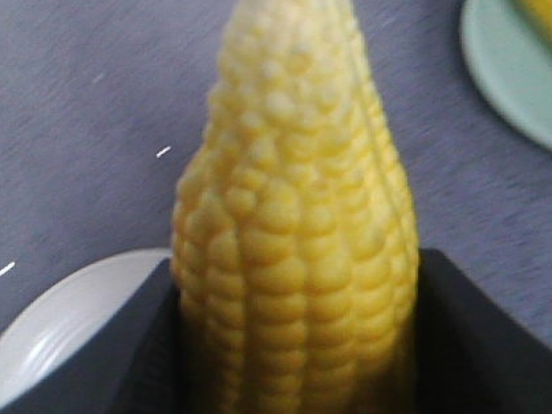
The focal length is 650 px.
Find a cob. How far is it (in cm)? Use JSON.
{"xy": [295, 236], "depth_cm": 8.5}
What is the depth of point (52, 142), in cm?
44.8
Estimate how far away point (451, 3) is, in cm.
43.3
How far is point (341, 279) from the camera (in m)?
0.088
